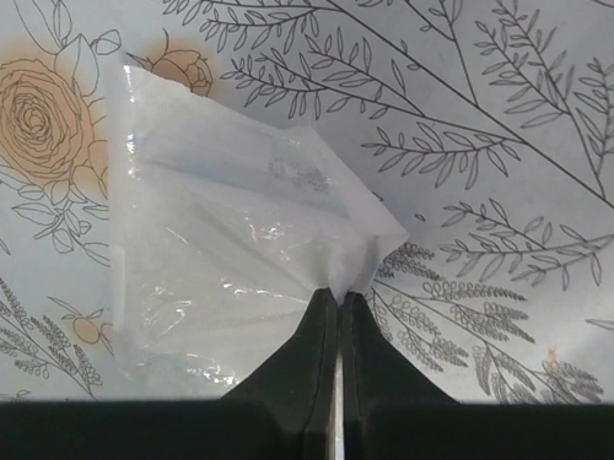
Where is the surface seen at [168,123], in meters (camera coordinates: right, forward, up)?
(-0.040, 0.159, 0.031)

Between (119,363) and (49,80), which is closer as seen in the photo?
(49,80)

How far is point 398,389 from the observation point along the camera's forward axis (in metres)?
0.079

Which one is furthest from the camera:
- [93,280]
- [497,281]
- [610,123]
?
[93,280]

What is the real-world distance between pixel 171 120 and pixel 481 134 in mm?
89

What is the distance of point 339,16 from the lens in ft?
0.442

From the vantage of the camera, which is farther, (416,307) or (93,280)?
(93,280)

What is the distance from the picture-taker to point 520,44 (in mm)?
123

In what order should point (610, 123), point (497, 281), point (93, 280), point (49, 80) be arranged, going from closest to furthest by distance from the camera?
point (610, 123)
point (497, 281)
point (49, 80)
point (93, 280)

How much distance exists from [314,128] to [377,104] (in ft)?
0.062

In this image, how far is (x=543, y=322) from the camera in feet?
0.475

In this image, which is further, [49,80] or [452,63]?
[49,80]

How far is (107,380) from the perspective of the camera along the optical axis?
21.1cm

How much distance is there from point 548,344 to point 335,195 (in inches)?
2.94

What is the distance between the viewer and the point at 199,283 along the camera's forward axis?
176 millimetres

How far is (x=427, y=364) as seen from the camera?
162mm

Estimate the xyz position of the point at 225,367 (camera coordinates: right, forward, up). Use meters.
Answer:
(-0.027, 0.182, -0.047)

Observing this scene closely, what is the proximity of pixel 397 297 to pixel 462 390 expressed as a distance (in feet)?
0.122

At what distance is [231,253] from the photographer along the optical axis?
16.6 centimetres

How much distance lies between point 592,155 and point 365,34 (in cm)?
6.5

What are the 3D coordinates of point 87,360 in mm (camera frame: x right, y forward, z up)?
(-84, 210, -50)

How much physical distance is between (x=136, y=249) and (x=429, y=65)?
11.0 centimetres

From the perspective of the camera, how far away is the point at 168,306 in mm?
183
